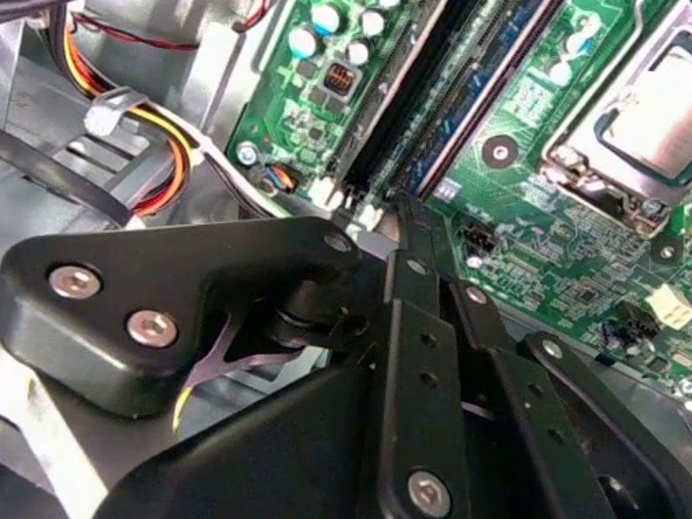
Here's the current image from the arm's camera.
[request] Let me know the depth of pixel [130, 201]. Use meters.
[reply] 0.150 m.
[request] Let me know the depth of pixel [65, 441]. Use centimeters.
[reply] 7.0 cm.
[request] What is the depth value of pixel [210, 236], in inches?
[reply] 3.9 in.
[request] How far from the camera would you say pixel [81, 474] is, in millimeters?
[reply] 68 mm.
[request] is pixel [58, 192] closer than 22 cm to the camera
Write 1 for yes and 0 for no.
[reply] 1
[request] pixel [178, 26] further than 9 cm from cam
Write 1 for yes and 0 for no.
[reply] 1
